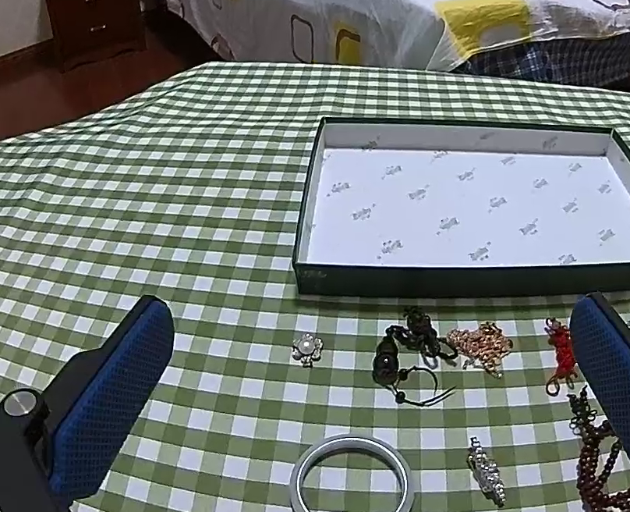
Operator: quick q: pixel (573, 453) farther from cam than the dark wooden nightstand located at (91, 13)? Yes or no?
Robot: no
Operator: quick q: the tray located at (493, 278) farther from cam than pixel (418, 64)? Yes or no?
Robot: no
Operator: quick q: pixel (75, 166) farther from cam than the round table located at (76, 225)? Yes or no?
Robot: yes
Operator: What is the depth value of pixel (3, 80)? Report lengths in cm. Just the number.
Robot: 191.2
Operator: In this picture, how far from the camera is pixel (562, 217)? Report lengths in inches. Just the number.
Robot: 15.8
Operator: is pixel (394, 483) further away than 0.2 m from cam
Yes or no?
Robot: yes
